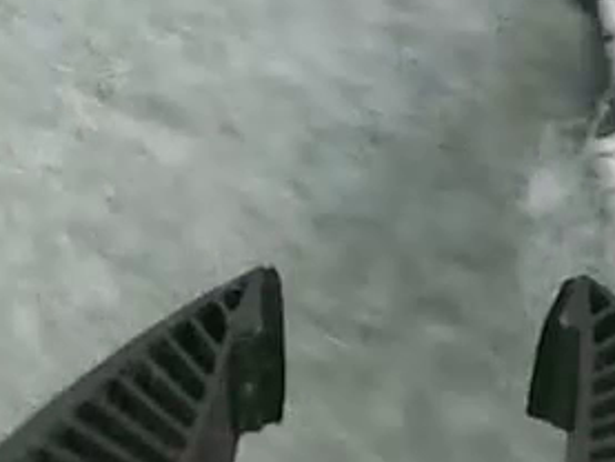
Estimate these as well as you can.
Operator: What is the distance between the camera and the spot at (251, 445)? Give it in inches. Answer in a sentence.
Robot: Judging by eye, the spot at (251, 445) is 7.6 inches from the camera.
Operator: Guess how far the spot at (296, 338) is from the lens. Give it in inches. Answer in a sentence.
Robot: In this image, the depth of the spot at (296, 338) is roughly 7.7 inches.
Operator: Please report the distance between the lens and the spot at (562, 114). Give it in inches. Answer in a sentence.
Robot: From the viewpoint of this photo, the spot at (562, 114) is 8.0 inches away.
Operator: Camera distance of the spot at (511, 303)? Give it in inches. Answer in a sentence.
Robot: The distance from the camera to the spot at (511, 303) comes out to 7.8 inches.
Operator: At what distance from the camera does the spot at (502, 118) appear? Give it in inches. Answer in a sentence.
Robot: The camera is separated from the spot at (502, 118) by 7.9 inches.
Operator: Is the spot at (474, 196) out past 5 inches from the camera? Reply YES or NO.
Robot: YES
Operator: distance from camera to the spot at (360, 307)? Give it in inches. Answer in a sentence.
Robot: The range from the camera to the spot at (360, 307) is 7.7 inches.
